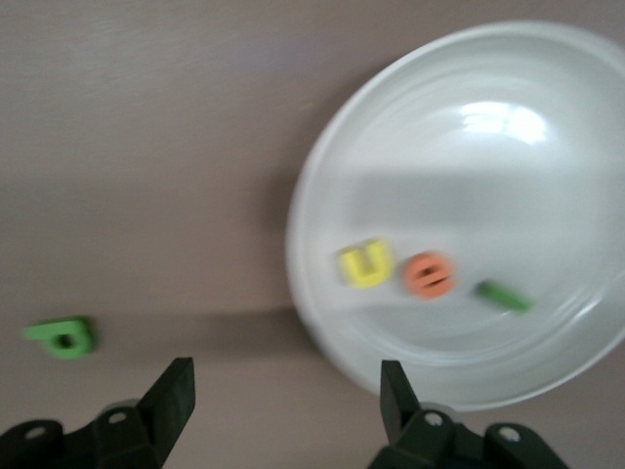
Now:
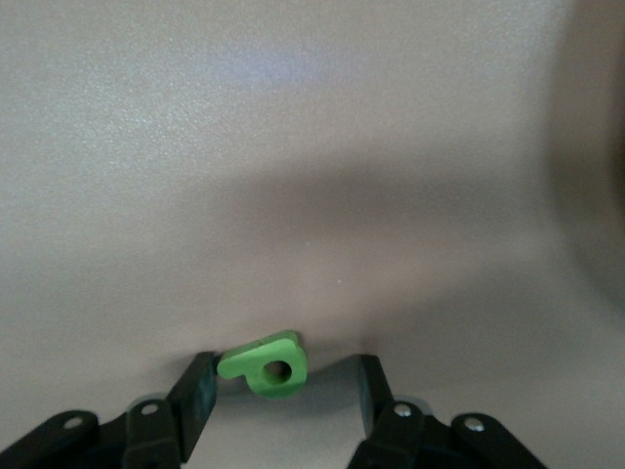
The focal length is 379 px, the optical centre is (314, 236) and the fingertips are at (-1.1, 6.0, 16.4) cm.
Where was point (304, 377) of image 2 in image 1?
[81, 349]
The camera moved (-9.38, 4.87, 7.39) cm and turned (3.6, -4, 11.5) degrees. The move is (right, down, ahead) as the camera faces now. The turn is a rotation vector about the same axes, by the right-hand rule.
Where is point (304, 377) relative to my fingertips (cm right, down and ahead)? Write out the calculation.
In image 1: (81, 349)
Lens distortion: small
Corrected for the turn = (81, 349) rotated by (-3.6, 4, -11.5) degrees = (139, 412)
Parallax in x = 139 - 304 = -165 px
Pixels from centre = 139 - 314 = -175 px
Depth = (focal length * move right - pixels from centre * move ahead) / parallax = (379 * (-9.38) - (-175) * 7.39) / (-165) = (-3555.02 - (-1293.25)) / (-165) = -2261.77 / (-165) = 13.7 cm
Right of the camera = (x - centre x) * depth / focal length = (304 - 314) * 13.7 / 379 = -0.4 cm
Down from the camera = (y - centre y) * depth / focal length = (377 - 236) * 13.7 / 379 = 5.1 cm
From the fingertips = (right, down, depth) - fingertips = (-0.4, 5.1, 13.7) - (-1.1, 6.0, 16.4) = (0.7, -0.9, -2.7) cm
Would the fingertips close on that exact spot? maybe
